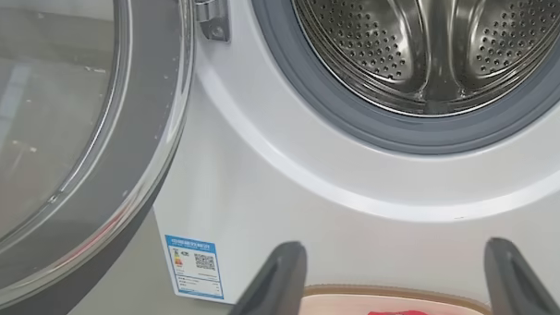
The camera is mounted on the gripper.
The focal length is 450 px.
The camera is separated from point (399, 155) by 48.6 cm.
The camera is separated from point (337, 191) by 51.8 cm.
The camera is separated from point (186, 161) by 54.5 cm.
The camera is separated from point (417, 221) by 48.9 cm.
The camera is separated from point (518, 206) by 43.7 cm.
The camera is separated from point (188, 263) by 62.7 cm.
